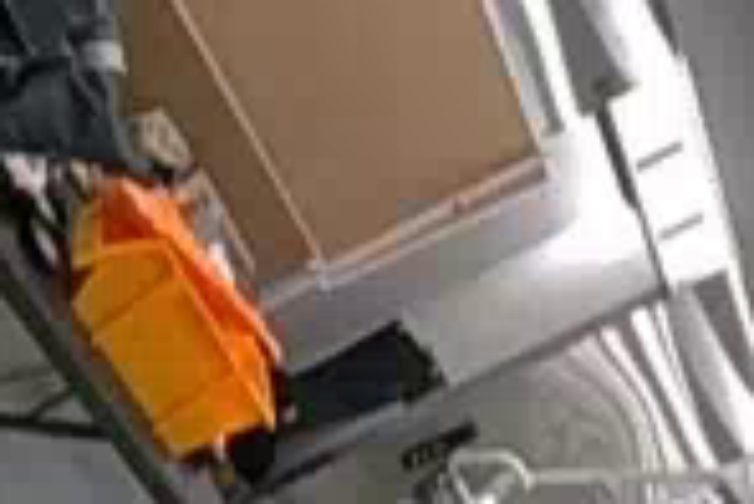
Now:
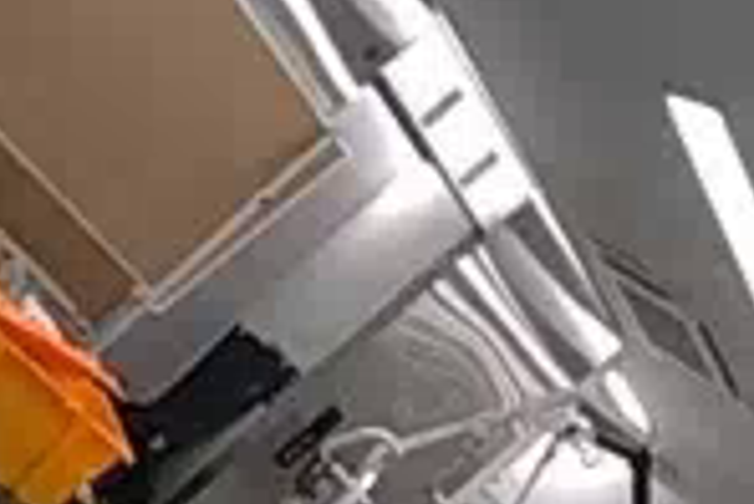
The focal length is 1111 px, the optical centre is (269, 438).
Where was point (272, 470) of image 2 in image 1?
[396, 469]
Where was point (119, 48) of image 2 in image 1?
[357, 24]
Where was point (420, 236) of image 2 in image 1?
[602, 279]
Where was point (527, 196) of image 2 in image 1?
[723, 266]
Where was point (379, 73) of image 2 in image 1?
[604, 107]
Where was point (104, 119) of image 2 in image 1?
[324, 89]
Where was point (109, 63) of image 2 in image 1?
[344, 36]
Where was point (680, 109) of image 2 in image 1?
out of view
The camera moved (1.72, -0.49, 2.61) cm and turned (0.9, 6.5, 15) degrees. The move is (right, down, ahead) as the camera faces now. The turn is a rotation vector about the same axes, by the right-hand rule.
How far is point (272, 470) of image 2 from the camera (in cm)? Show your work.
Match in image 1: (396, 469)
Lens distortion: small
Corrected for the turn = (396, 469) rotated by (-0.9, -6.5, -15) degrees = (277, 469)
Shift in x = 277 - 272 = 5 px, too small to triangulate
Depth ≈ 560.0 cm
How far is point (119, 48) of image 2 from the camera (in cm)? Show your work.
Match in image 1: (357, 24)
Lens distortion: small
Corrected for the turn = (357, 24) rotated by (-0.9, -6.5, -15) degrees = (125, 50)
Shift in x = 125 - 119 = 6 px, too small to triangulate
Depth ≈ 359.1 cm
